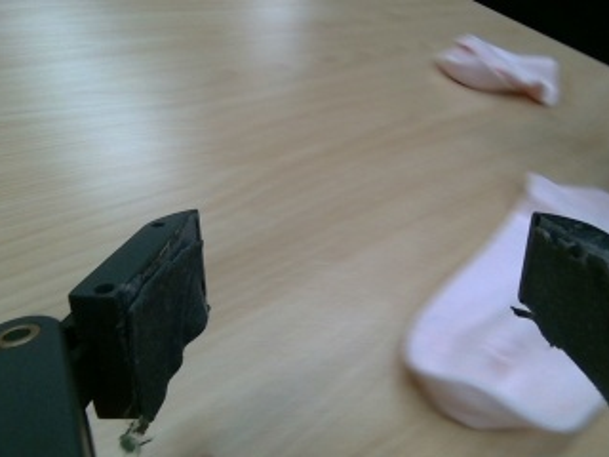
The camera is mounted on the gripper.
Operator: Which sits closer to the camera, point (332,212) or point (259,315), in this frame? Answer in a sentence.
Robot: Point (259,315) is closer to the camera.
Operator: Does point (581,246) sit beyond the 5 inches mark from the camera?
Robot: no
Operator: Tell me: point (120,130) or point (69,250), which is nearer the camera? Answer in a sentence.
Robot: Point (69,250) is nearer.
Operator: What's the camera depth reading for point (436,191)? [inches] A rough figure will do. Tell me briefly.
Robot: 9 inches, roughly.
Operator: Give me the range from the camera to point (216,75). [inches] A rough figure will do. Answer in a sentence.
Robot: That's 11 inches.
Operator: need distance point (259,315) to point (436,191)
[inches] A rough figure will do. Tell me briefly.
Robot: Close to 5 inches.
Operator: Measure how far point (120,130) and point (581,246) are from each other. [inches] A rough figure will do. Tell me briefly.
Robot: approx 8 inches
